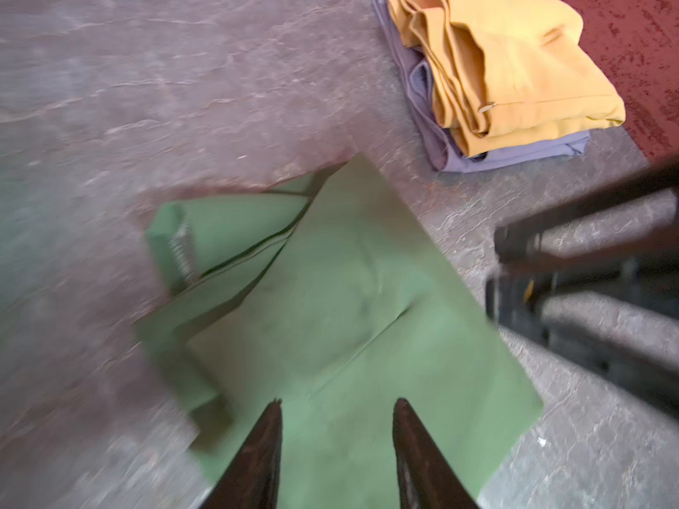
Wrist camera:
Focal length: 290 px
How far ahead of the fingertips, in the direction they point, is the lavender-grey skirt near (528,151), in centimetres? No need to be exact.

about 26 centimetres

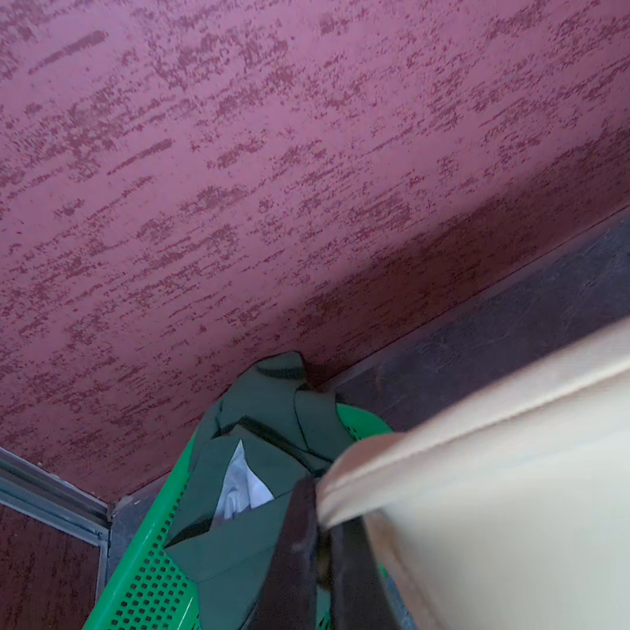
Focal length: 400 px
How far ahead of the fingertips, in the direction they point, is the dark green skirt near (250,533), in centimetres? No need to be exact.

about 19 centimetres

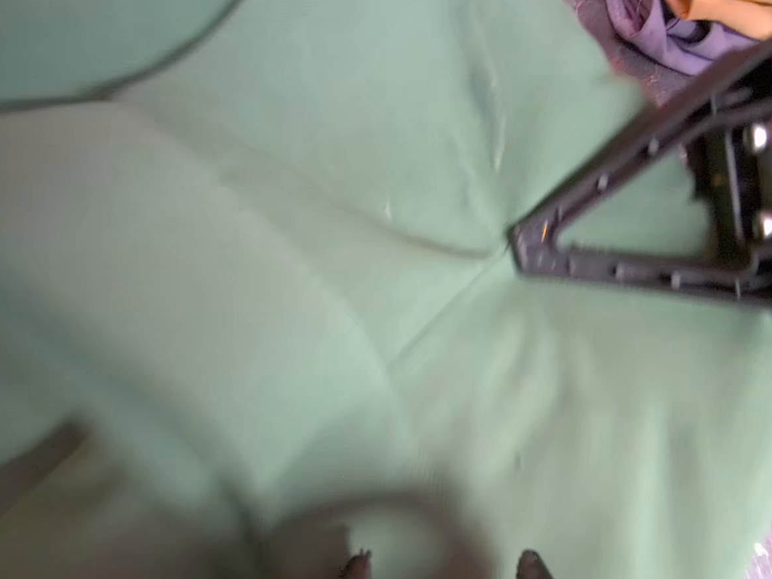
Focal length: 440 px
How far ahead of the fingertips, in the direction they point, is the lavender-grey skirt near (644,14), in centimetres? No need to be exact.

about 22 centimetres

